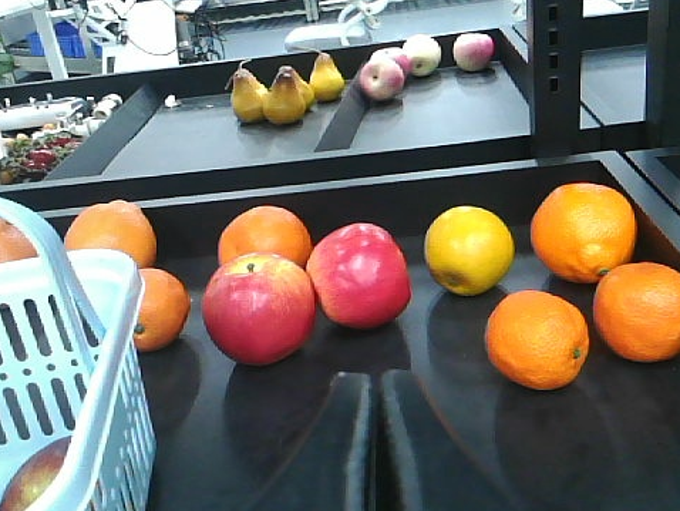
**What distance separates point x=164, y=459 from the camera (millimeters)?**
About 529 mm.

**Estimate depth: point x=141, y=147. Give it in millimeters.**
About 1270 mm.

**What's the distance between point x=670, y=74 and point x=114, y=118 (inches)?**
About 37.6 in.

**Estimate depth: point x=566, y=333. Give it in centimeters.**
About 49.7 cm.

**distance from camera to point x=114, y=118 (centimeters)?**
About 131.5 cm.

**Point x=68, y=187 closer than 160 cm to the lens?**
Yes.

